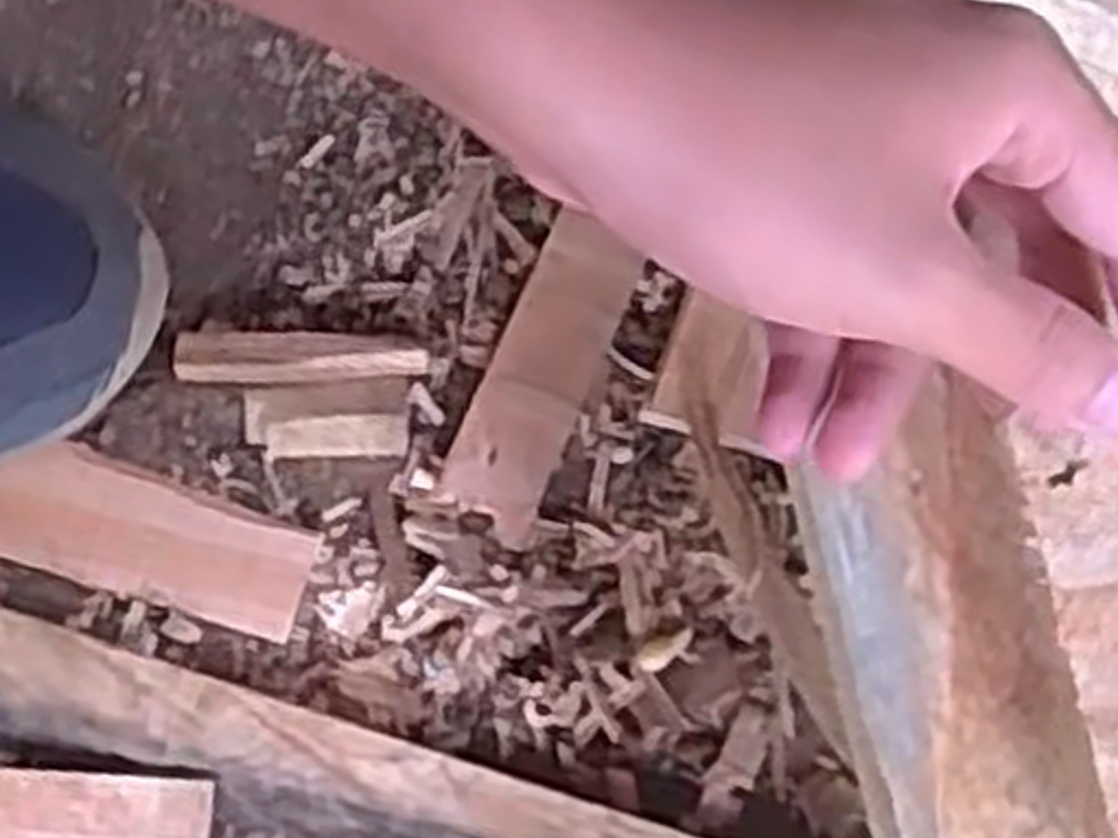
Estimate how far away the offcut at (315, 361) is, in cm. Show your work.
Edges: (171, 356), (429, 364)
True size ~ 7.6 cm
Apparent size = sqrt((429 - 171)**2 + (364 - 356)**2) = 258 px
Focal length ~ 1590 px
Depth = focal length * true size / apparent size = 1590 * 7.6 / 258 = 46.8 cm
